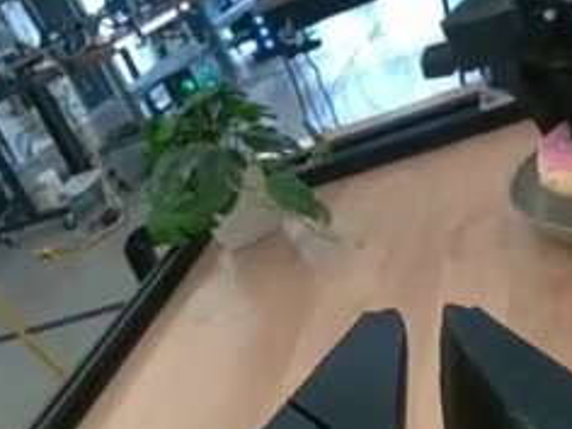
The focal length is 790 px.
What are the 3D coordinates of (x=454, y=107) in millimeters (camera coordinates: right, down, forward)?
(161, -102, 738)

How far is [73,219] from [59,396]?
11.295 ft

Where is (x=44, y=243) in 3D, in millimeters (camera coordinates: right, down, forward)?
(-1172, 139, 3935)

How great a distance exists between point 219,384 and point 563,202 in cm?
25.2

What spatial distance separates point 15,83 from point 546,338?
387.4 centimetres

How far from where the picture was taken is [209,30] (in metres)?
4.17

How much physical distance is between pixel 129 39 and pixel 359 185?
11.829 ft

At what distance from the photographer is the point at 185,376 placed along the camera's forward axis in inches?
21.47

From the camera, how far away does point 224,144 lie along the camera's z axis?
2.177ft

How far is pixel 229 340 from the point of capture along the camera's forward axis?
0.56 meters

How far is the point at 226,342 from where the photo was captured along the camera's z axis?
0.56 meters

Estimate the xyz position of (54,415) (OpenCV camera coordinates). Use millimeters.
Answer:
(-158, 137, 554)

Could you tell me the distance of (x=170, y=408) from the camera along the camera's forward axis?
51.7 centimetres

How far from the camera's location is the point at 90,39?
4.16 m

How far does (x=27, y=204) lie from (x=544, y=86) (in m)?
3.83

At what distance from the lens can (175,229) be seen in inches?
25.71

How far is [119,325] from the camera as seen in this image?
64.1 centimetres
